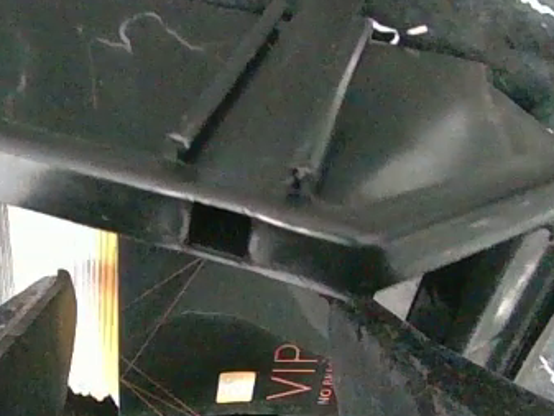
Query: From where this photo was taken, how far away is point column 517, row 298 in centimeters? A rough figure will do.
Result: approximately 13 cm
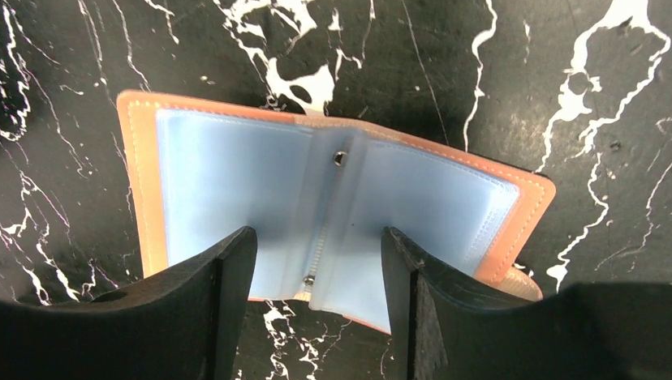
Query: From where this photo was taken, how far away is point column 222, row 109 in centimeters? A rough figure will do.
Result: approximately 12 cm
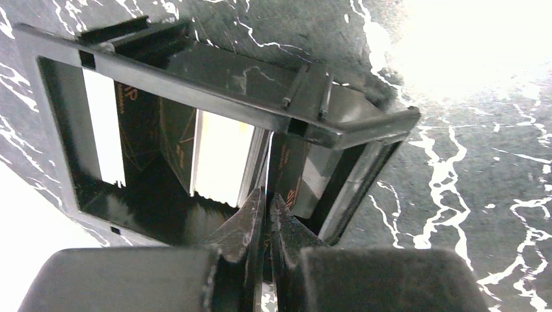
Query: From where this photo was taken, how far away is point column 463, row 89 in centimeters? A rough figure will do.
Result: approximately 16 cm
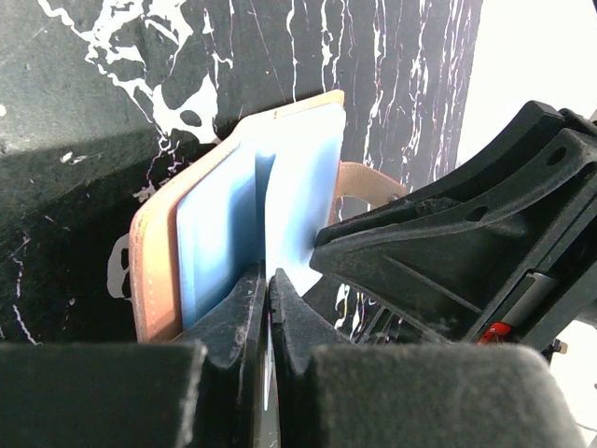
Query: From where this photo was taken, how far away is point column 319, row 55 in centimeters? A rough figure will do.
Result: approximately 19 cm
